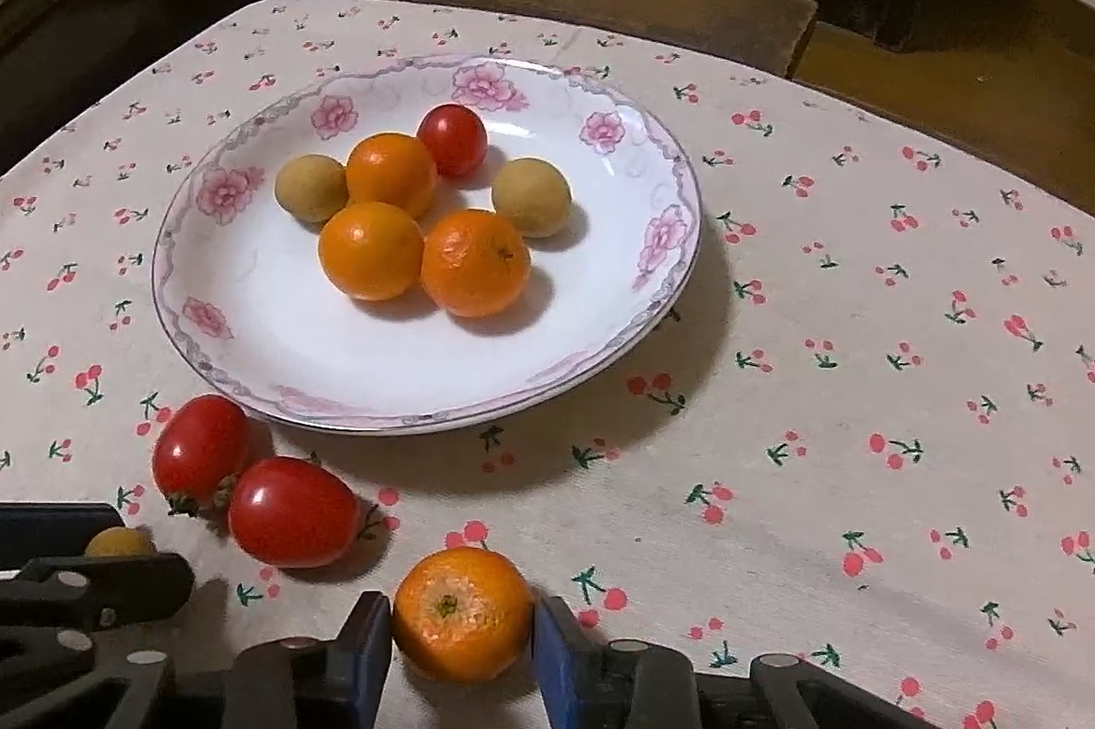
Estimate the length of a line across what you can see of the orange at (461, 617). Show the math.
True span ≈ 2.8 cm
Opposite edges: (453, 681), (472, 547)
Span in pixels = √((472 - 453)² + (681 - 547)²) = 135 px
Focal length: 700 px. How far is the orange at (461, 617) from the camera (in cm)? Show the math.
Distance from the camera = focal length × true span / span in pixels = 700 × 2.8 / 135 = 14.5 cm
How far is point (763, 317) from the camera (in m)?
0.218
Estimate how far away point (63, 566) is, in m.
0.141
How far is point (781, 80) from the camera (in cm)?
27.6
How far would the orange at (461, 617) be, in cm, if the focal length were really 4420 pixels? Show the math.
Distance from the camera = focal length × true span / span in pixels = 4420 × 2.8 / 135 = 91.7 cm
